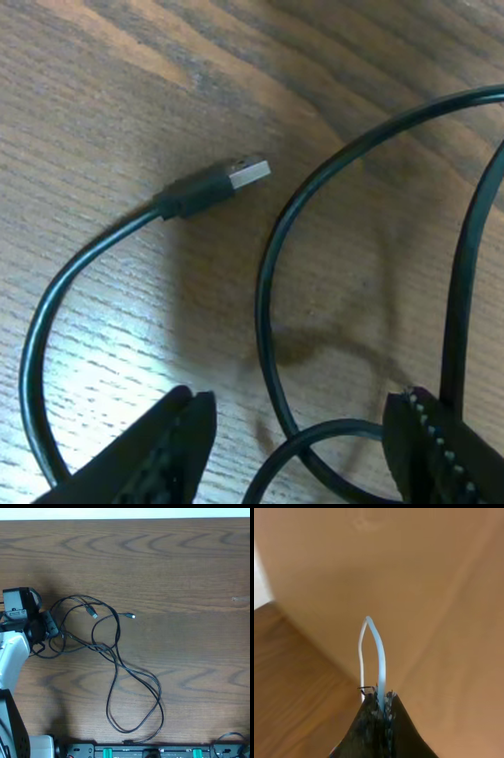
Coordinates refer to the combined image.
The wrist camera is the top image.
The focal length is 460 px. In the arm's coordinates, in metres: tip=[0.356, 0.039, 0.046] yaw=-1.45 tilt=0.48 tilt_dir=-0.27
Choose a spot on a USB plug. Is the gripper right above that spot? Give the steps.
USB plug: at (231, 178)
Spot straight below the gripper: (265, 353)
Gap right in the image ≈ -0.011 m
Gap up in the image ≈ 0.056 m
Image right, in the arm's axes = (cos(yaw), sin(yaw)) = (cos(-1.45), sin(-1.45)) = (0.121, -0.993)
Image up, in the arm's axes = (-sin(yaw), cos(yaw)) = (0.993, 0.121)
Move = gap right * image right + gap up * image up = -0.011 * (0.121, -0.993) + 0.056 * (0.993, 0.121) = (0.054, 0.018) m
Goal = tip + move = (0.356, 0.039) + (0.054, 0.018) = (0.410, 0.057) m
Length of the move = sqrt(0.054^2 + 0.018^2) = 0.057 m
Lined up (within 0.02 m)? 0.057 >= 0.02, so no
